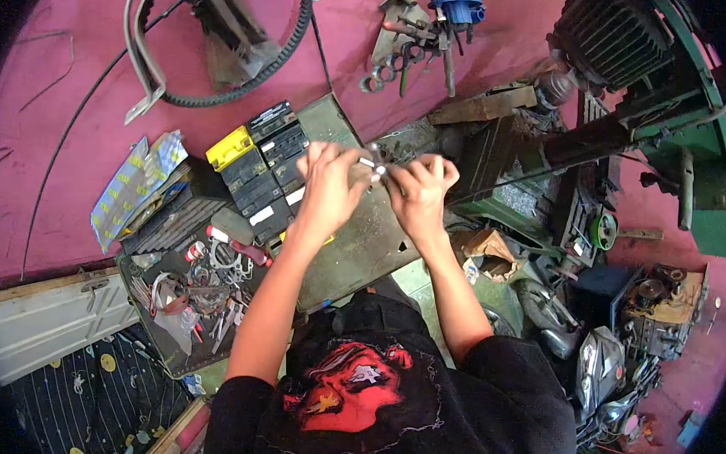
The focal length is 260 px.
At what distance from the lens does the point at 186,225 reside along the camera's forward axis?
0.57 metres

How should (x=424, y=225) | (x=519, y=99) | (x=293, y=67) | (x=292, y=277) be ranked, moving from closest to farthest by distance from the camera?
(x=292, y=277) < (x=424, y=225) < (x=293, y=67) < (x=519, y=99)

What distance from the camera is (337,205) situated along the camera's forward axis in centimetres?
32.6

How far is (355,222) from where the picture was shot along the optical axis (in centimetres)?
65.5

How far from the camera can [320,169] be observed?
327 mm

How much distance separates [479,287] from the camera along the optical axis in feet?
4.74

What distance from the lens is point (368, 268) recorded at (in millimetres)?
645

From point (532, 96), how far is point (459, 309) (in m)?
1.17

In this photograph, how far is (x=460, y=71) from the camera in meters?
0.86

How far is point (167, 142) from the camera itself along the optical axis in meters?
0.35

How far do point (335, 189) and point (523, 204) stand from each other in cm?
83.8

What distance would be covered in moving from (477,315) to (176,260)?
2.711ft

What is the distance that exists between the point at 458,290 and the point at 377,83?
1.353 feet

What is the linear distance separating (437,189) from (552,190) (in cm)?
73.3

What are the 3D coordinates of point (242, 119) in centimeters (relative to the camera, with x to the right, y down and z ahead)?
(-30.1, -26.9, 55.0)

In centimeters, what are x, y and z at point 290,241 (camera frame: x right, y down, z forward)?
(-9.3, 1.9, 32.2)

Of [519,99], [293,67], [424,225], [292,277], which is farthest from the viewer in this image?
[519,99]

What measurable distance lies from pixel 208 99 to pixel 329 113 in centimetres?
37.7

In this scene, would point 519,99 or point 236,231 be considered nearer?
point 236,231

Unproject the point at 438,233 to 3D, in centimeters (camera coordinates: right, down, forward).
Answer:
(11.7, 1.1, 38.7)

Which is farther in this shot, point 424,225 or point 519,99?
point 519,99

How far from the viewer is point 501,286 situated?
138.9 cm
